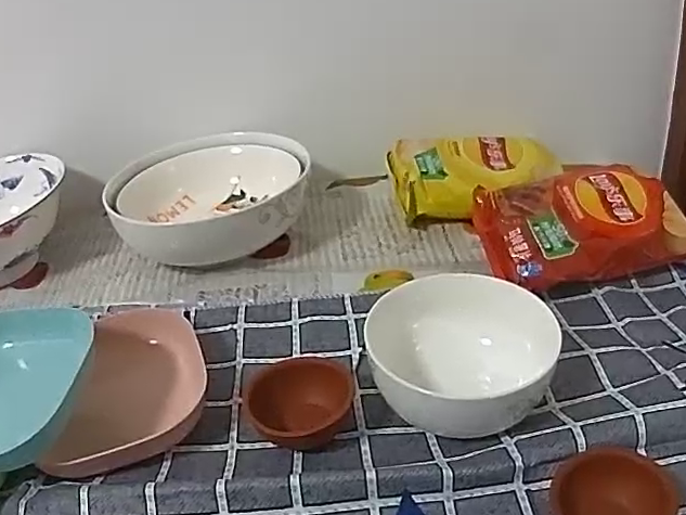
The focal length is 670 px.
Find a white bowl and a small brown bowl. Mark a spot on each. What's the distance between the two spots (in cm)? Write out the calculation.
White bowl: pixel (460, 350), depth ≈ 45.7 cm
Small brown bowl: pixel (297, 404), depth ≈ 43.3 cm
Offset across the image ≈ 11.3 cm
Depth offset = 45.7 - 43.3 = 2.4 cm
Straight-line distance = sqrt(offset across the image^2 + depth offset^2) = sqrt(11.3^2 + 2.4^2) = 11.6 cm
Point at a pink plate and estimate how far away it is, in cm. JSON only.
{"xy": [141, 399], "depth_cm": 44.2}
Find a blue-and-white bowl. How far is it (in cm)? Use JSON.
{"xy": [9, 189], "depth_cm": 61.3}
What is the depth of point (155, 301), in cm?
52.1
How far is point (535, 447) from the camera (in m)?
0.391
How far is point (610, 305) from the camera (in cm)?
53.0
